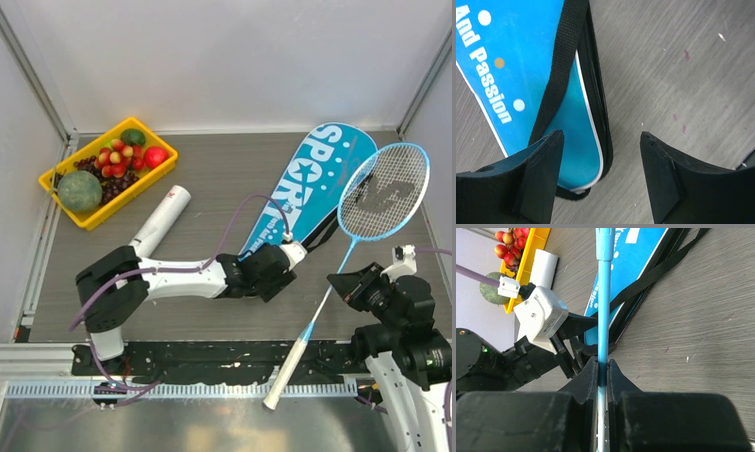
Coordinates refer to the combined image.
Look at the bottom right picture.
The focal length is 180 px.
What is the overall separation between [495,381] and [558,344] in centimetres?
8.3

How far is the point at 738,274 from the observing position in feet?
0.745

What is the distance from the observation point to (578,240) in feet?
1.598

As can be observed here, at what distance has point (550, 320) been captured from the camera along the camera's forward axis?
0.186 metres

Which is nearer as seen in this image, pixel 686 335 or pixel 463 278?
pixel 686 335

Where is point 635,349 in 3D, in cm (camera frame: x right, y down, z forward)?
(5.4, 1.8, 33.3)

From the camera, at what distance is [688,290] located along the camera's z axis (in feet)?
0.888

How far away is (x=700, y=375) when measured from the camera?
252mm

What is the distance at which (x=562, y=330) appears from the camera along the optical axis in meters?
0.312

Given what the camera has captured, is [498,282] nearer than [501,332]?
Yes

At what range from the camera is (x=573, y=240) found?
50.2 centimetres

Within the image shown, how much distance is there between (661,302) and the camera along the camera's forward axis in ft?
0.990

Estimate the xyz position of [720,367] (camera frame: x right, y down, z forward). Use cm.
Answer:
(14.9, 3.6, 23.5)

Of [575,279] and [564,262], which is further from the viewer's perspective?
[564,262]

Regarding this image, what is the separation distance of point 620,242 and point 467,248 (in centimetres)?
80.7

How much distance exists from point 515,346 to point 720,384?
273 mm

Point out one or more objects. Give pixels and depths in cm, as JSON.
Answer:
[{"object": "bag", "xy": [638, 247], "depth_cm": 29.8}, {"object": "tube", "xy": [542, 267], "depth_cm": 52.4}, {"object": "shaft", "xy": [604, 298], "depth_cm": 10.1}]

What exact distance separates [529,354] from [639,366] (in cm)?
18.3
